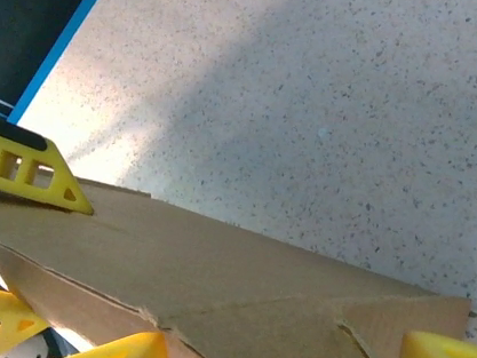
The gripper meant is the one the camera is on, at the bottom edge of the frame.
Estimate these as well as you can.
How far apart are the fingertips and the cardboard at pixel (286, 333)? (Unit: cm) Answer in JSON.
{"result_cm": 0.7}
